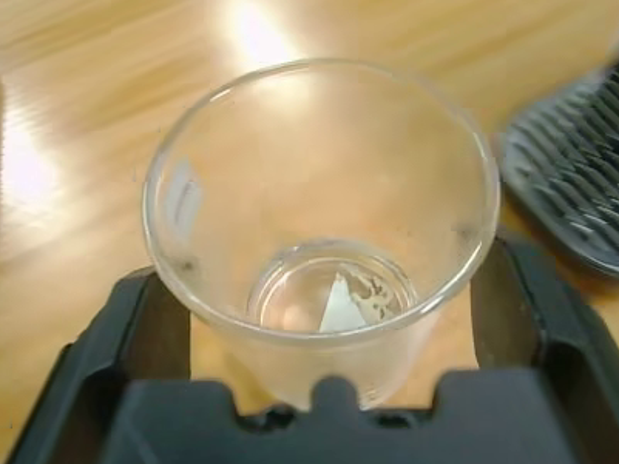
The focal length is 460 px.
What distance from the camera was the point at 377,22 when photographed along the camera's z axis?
0.25m

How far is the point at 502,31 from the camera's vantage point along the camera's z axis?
24.2cm

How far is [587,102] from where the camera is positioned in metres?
0.18

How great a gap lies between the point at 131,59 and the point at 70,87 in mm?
33

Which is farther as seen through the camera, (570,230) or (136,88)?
(136,88)

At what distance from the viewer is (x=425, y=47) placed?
0.24 meters

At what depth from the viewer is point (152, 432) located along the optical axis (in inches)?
2.04

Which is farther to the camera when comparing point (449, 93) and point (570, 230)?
point (449, 93)

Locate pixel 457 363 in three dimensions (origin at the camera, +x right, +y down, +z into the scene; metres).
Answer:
(0.051, 0.045, 0.153)

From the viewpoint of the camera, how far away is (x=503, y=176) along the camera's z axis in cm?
16.8

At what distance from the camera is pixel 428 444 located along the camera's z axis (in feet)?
0.16

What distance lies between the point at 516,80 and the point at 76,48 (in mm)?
220

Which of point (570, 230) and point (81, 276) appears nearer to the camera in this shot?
point (570, 230)

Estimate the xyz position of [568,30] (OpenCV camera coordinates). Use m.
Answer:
(0.131, -0.101, 0.241)

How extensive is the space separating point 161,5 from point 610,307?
26.1 centimetres

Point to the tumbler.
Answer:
(323, 216)

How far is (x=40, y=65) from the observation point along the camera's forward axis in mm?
244
